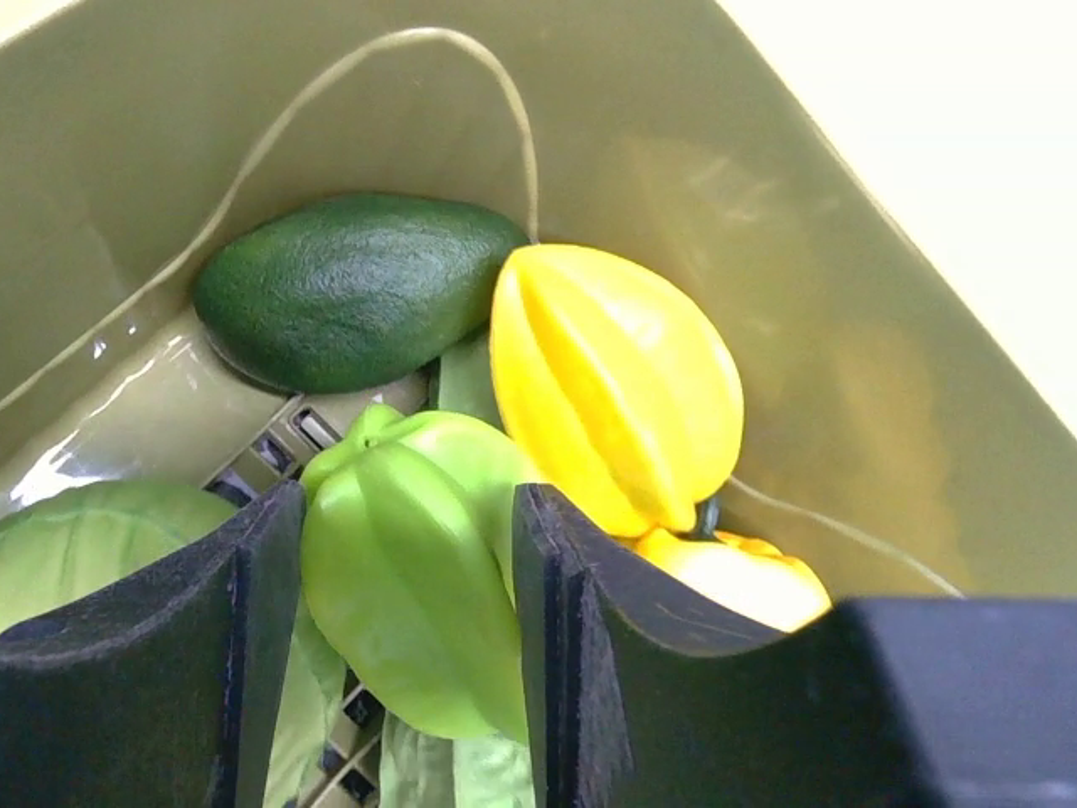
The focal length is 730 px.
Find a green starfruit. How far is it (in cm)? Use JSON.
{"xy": [406, 573], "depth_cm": 13.8}
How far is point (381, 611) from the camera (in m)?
0.140
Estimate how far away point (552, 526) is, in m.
0.112
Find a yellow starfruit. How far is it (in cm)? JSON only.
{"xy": [610, 357], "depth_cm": 18.9}
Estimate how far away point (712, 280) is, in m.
0.193
